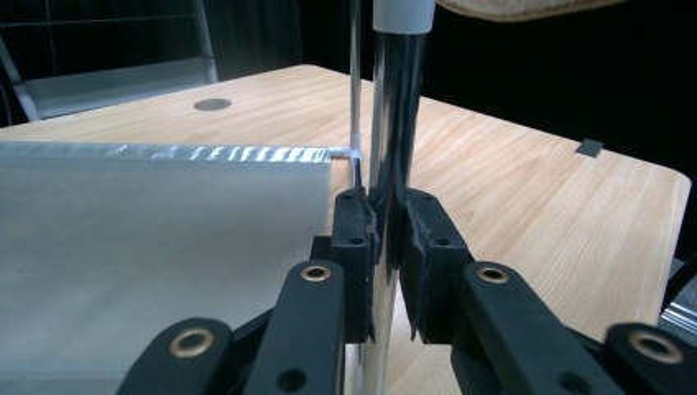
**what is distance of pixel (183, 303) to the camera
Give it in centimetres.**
21.6 centimetres.

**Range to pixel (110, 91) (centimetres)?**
155.3 centimetres.

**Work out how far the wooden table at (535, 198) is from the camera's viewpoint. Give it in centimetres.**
32.5 centimetres.

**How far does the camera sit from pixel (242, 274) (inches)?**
9.4 inches.

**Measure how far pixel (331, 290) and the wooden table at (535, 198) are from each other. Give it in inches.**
12.3 inches.

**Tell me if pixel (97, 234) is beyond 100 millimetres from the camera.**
Yes.

